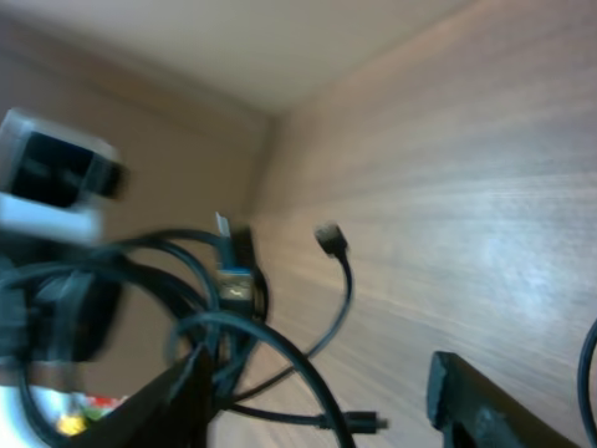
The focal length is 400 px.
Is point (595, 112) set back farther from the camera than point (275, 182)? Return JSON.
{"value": false}
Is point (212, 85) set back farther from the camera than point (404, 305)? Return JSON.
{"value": true}
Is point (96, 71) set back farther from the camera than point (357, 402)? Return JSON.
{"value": true}
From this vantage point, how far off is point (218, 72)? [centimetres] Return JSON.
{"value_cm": 92}
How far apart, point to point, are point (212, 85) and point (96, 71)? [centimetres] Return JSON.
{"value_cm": 25}
